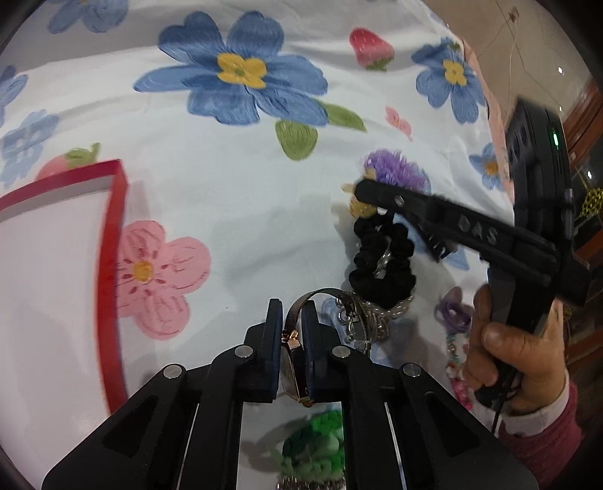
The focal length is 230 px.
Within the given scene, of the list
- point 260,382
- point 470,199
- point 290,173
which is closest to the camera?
point 260,382

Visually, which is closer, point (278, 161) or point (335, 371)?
point (335, 371)

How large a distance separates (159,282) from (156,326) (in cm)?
2.8

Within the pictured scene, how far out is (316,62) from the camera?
0.314m

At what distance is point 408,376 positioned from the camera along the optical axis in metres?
0.061

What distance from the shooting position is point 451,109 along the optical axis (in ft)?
1.264

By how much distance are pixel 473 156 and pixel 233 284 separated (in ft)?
1.969

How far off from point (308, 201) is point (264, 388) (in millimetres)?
158

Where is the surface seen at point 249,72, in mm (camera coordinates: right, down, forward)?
(-59, -253, 261)

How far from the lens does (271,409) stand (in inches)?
4.52

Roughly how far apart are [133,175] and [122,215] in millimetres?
39

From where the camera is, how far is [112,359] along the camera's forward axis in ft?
0.279

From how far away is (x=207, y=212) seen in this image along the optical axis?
160 millimetres

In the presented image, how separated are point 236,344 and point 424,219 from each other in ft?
0.416

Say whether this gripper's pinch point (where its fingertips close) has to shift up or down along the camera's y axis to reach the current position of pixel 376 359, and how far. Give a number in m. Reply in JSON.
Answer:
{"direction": "down", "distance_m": 0.048}

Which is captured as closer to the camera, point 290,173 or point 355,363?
point 355,363

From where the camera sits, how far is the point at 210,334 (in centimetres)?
12.7

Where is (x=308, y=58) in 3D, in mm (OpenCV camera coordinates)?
(31, -332, 307)

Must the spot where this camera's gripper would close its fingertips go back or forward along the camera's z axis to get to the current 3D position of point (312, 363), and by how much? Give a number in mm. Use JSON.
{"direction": "back", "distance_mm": 57}

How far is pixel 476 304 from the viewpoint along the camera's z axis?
0.118 m

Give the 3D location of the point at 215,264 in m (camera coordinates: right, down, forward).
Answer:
(-0.050, 0.011, 0.147)

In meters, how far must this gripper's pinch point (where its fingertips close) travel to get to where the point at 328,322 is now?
0.039

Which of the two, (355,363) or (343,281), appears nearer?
(355,363)

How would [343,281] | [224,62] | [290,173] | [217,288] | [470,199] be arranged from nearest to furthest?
1. [217,288]
2. [343,281]
3. [290,173]
4. [224,62]
5. [470,199]

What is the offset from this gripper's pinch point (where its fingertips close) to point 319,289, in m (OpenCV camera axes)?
(0.021, -0.005, 0.032)

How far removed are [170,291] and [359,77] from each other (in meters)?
0.478

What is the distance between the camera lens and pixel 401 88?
378 millimetres
